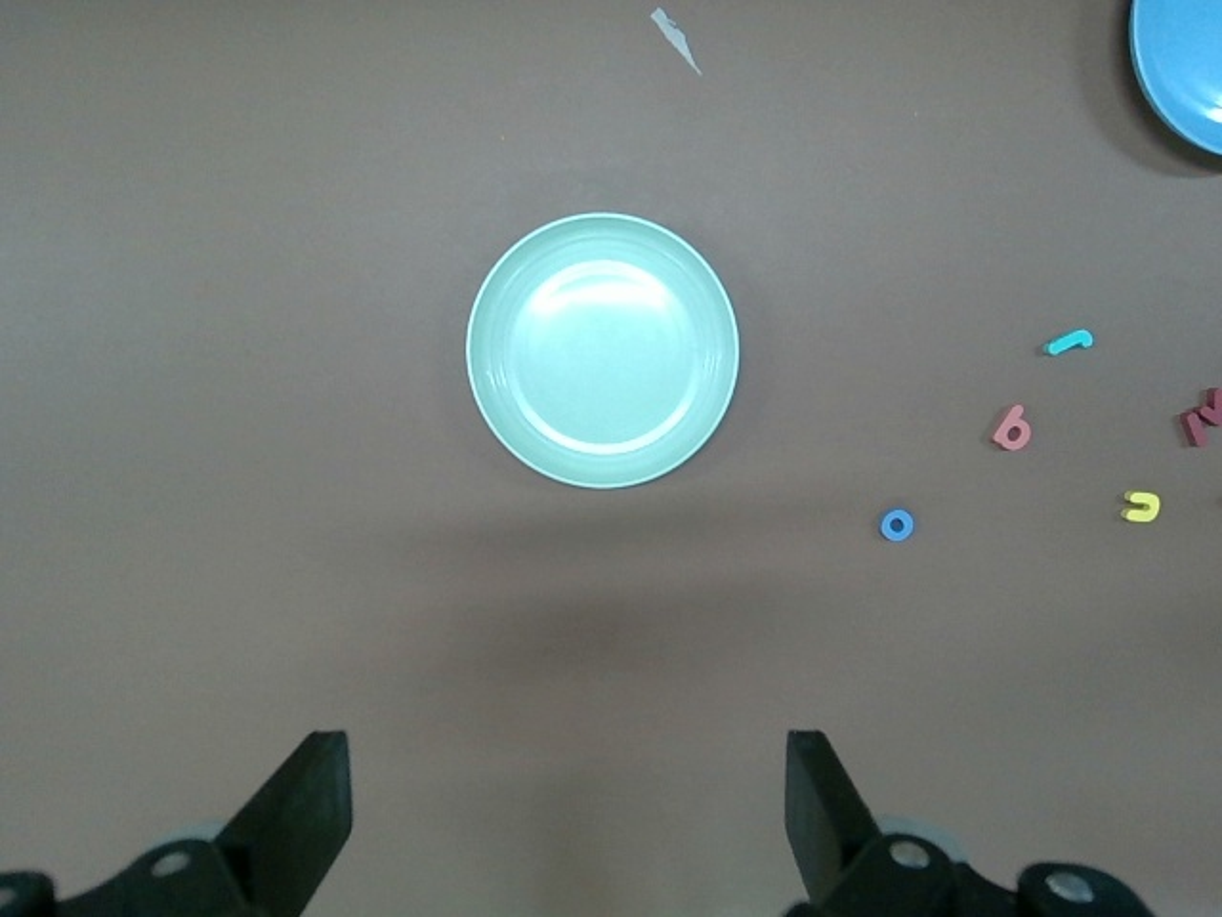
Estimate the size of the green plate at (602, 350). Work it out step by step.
Actual span ~ 19.7 cm
Edge pixels: (583, 214), (622, 486)
Span in pixels = sqrt((622 - 583)**2 + (486 - 214)**2) = 275 px
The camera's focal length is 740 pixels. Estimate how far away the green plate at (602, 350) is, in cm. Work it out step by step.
Depth = focal length * actual span / span in pixels = 740 * 19.7 / 275 = 53.0 cm
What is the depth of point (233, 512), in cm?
57.6
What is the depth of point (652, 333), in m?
0.548
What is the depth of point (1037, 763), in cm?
60.9
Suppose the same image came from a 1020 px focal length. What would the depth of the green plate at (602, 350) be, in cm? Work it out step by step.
Depth = focal length * actual span / span in pixels = 1020 * 19.7 / 275 = 73.1 cm
